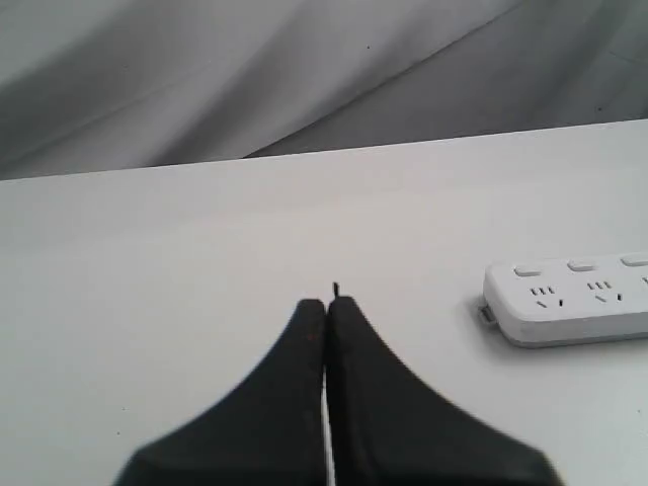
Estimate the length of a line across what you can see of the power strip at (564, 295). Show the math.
True size ~ 6.3 cm
Endpoints: (562, 259), (568, 343)
Apparent size = sqrt((568 - 562)**2 + (343 - 259)**2) = 84 px
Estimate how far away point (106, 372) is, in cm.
36.5
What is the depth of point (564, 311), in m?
0.33
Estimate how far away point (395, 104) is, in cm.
101.8
